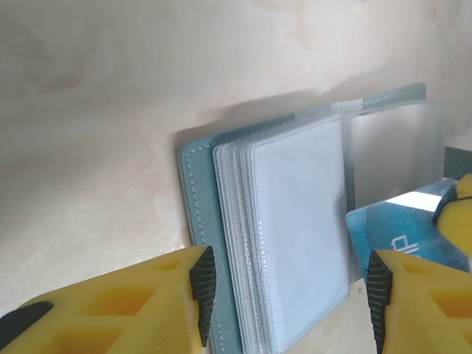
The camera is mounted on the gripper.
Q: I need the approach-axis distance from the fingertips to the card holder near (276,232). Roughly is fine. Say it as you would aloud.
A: five centimetres
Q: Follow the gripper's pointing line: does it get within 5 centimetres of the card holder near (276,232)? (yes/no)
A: yes
